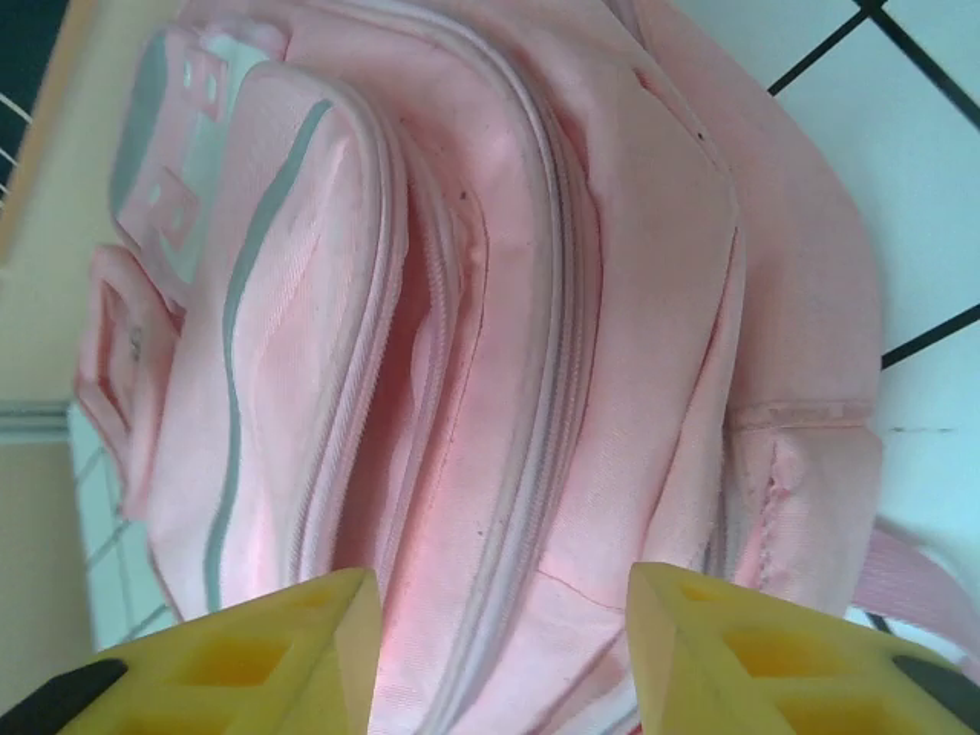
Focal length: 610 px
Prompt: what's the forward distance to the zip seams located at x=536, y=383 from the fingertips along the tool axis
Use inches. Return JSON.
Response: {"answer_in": 2.1}

